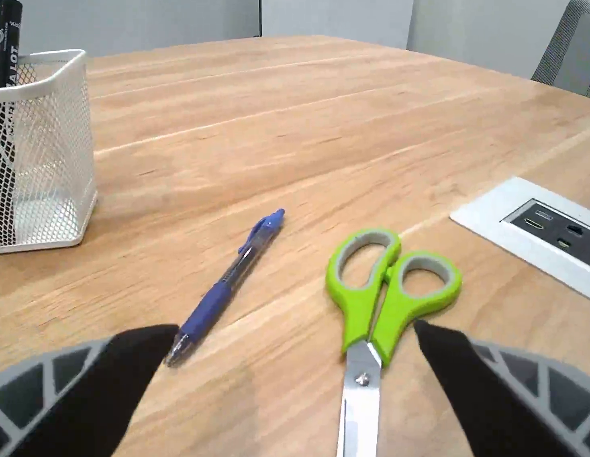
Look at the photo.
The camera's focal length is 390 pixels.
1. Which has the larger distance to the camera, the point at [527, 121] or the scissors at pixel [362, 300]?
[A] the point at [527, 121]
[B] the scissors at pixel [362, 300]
A
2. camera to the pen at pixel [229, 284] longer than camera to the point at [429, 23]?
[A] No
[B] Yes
A
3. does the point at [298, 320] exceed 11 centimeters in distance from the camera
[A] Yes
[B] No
A
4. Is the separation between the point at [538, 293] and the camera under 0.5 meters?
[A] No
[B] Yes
B
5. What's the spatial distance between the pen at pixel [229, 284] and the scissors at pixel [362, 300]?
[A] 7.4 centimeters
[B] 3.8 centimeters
A
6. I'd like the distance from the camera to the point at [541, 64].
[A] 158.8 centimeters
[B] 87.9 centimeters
B
